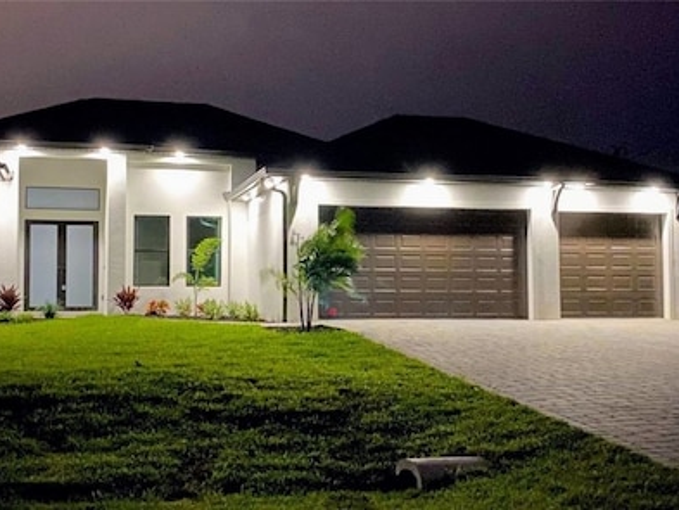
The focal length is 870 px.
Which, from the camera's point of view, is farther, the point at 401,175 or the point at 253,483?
the point at 401,175

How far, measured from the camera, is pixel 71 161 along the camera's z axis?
757 inches

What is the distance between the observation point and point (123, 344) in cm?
1291

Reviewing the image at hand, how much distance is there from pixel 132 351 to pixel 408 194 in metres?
7.97

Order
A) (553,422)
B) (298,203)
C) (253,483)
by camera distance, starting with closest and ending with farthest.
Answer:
(253,483), (553,422), (298,203)

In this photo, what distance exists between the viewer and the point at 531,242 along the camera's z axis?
19074 mm

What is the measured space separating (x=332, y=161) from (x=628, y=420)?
10208 millimetres

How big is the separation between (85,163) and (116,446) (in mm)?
12508

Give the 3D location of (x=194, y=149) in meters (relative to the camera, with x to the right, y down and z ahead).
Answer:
(-3.26, -2.37, 19.39)

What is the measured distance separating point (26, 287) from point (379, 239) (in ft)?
25.9

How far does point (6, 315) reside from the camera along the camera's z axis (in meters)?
16.9

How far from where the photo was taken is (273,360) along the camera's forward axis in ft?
38.6

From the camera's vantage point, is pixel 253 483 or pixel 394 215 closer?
pixel 253 483

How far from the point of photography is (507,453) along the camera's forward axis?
8.13 metres

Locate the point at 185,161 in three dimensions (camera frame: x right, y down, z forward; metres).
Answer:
(-3.51, -2.13, 19.67)

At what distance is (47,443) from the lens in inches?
318

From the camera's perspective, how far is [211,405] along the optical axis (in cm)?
929

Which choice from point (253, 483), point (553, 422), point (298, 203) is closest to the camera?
point (253, 483)

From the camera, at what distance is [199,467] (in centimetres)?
760

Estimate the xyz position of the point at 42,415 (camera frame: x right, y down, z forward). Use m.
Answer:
(-3.05, 1.65, 8.73)

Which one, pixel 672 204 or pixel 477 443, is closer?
pixel 477 443

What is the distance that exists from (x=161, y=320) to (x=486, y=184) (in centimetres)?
746

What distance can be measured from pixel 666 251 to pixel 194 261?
1051cm
